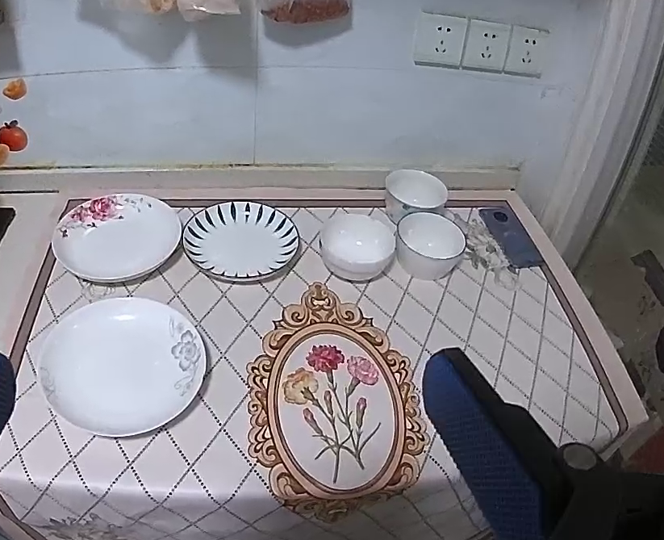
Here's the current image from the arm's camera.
Please tell me the depth of point (291, 338) as seen from the camera. [cm] Tell me briefly. Somewhere near 66.2cm.
Say which is more distant from the camera: point (560, 80) or point (269, 341). Tell me briefly. My answer is point (560, 80).
How far off is point (544, 351) from whoever took this picture in cm? Tell me briefly. Close to 70.1cm.
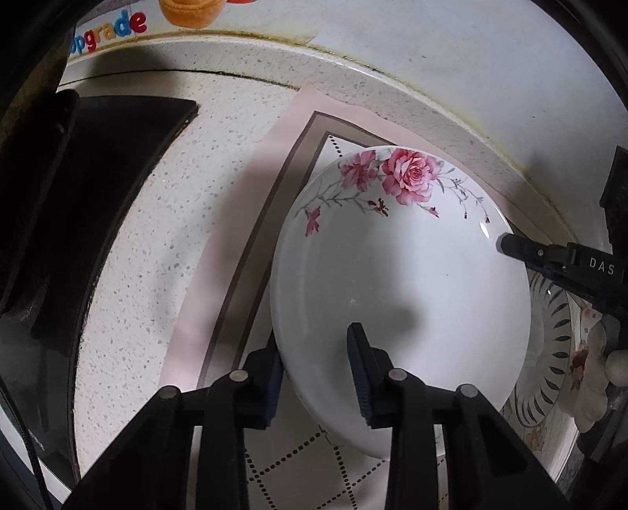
Please tell me the depth of point (154, 254) as seen from the camera. [cm] Tell me briefly. Somewhere near 14.2cm.
Say which is more distant from the camera: point (362, 80) or point (199, 261). Tell me briefly. My answer is point (362, 80).
How far off is point (285, 134) from whoever took this picture in cm? Tell me briefly. Close to 18.4cm.
